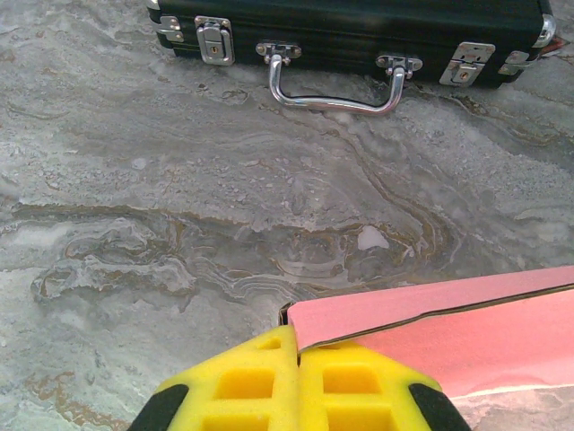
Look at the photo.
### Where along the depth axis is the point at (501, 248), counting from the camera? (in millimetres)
246 millimetres.

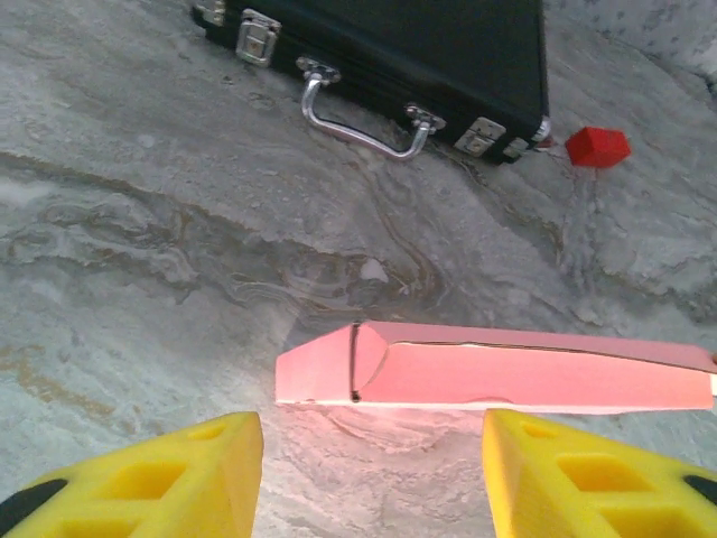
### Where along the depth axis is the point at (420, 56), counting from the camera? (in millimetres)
335 millimetres.

